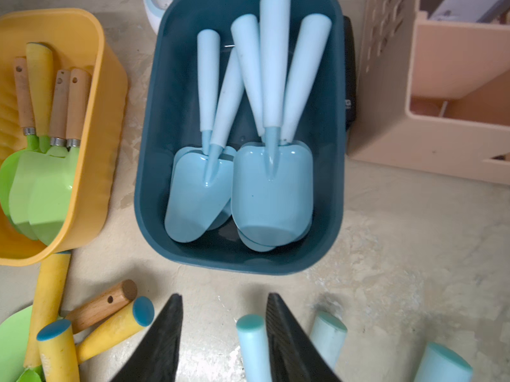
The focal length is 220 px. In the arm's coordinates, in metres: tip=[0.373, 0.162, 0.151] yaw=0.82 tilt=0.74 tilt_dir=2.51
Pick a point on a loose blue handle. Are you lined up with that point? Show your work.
Loose blue handle: pixel (251, 344)
Where the gripper would land if lowered vertically: (239, 277)
Gap right in the picture ≈ 0.011 m
Gap up in the picture ≈ -0.044 m
Picture right, in the arm's axes = (cos(yaw), sin(yaw)) = (cos(0.82), sin(0.82)) = (0.682, 0.731)
Picture up, in the arm's axes = (-sin(yaw), cos(yaw)) = (-0.731, 0.682)
Move = gap right × picture right + gap up × picture up = 0.011 × (0.682, 0.731) + (-0.044) × (-0.731, 0.682) = (0.040, -0.022) m
Goal = tip + move = (0.373, 0.162) + (0.040, -0.022) = (0.413, 0.140) m
Distance to move = √(0.040² + (-0.022)²) = 0.046 m
Lined up (within 0.02 m)? 0.046 ≥ 0.02, so no
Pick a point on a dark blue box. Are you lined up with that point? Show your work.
Dark blue box: pixel (153, 132)
Where the gripper would land if lowered vertically: (239, 277)
Gap right in the picture ≈ -0.075 m
Gap up in the picture ≈ 0.123 m
Picture right, in the arm's axes = (cos(yaw), sin(yaw)) = (cos(0.82), sin(0.82)) = (0.682, 0.731)
Picture up, in the arm's axes = (-sin(yaw), cos(yaw)) = (-0.731, 0.682)
Move = gap right × picture right + gap up × picture up = -0.075 × (0.682, 0.731) + 0.123 × (-0.731, 0.682) = (-0.141, 0.029) m
Goal = tip + move = (0.373, 0.162) + (-0.141, 0.029) = (0.232, 0.191) m
Distance to move = √((-0.141)² + 0.029²) = 0.144 m
Lined up (within 0.02 m)? 0.144 ≥ 0.02, so no
